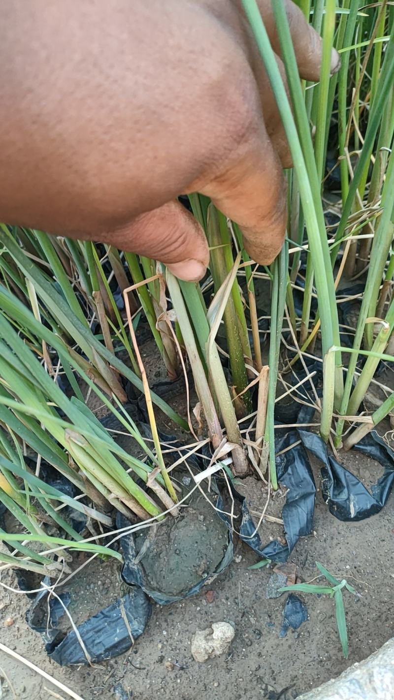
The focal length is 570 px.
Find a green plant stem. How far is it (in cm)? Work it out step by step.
Position in the image: (229, 310)
Edges: (209, 205), (247, 411)
Size in the image = √((247 - 209)² + (411 - 205)²) = 209 px
Physical size ≈ 13.7 cm
Distance = focal length · physical size / size in the image = 570 · 13.7 / 209 = 37.4 cm
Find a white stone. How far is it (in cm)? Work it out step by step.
Position in the image: (212, 641)
Edges: (192, 654), (232, 626)
Size in the image = √((232 - 192)² + (654 - 626)²) = 49 px
Physical size ≈ 3.1 cm
Distance = focal length · physical size / size in the image = 570 · 3.1 / 49 = 36.1 cm
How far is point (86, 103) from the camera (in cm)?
21.5
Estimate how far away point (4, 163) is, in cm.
21.7
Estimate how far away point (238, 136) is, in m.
0.24
